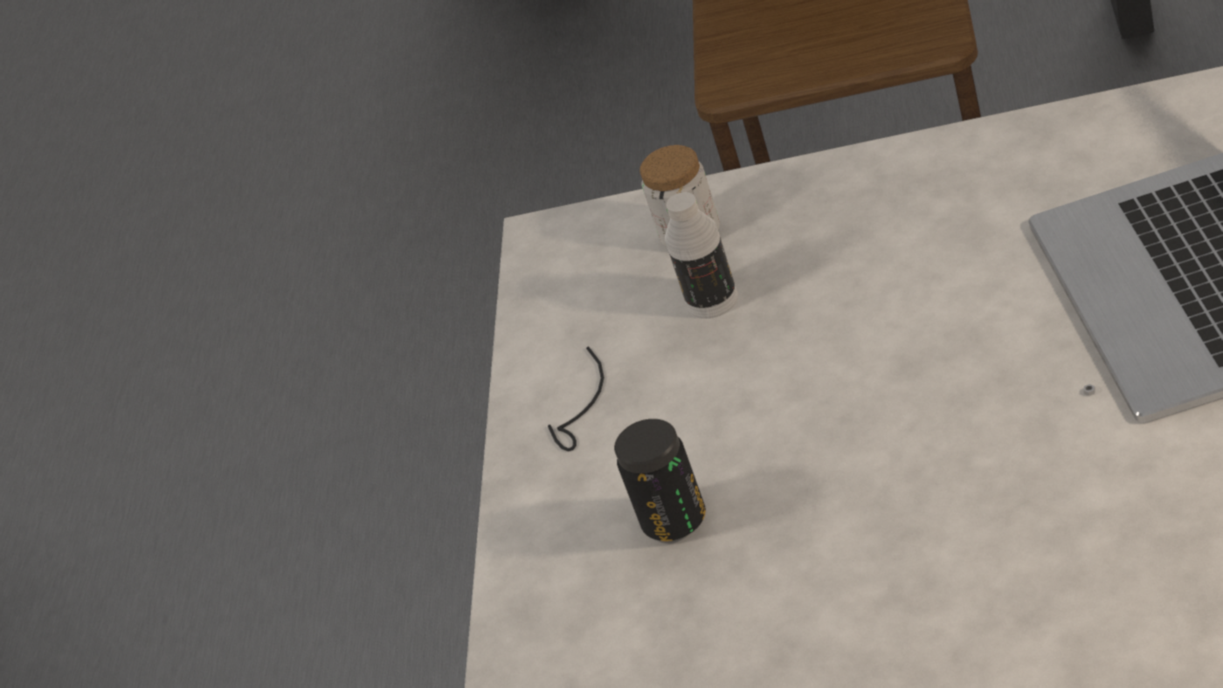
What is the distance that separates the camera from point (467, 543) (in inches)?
135.27

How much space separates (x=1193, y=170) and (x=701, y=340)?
52.2 cm

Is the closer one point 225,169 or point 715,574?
point 715,574

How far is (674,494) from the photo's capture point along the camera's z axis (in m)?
1.958

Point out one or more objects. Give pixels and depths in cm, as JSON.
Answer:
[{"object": "bottle", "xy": [699, 258], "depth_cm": 216.8}]

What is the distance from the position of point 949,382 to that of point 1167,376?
20.5 cm

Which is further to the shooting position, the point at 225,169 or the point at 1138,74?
the point at 225,169

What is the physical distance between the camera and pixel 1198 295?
6.667 feet

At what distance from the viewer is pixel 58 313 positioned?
13.861 feet

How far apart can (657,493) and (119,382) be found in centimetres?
226.4

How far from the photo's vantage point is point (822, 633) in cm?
187.0

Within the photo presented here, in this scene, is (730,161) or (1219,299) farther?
(730,161)

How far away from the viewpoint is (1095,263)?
2.105m

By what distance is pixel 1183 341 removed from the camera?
6.541 ft

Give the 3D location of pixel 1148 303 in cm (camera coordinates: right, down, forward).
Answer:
(50.8, -3.8, 204.4)

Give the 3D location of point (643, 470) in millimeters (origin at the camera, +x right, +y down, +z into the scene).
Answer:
(29, 113, 1936)

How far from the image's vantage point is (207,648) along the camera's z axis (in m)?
3.421

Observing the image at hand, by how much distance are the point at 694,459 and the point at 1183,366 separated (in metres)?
0.462
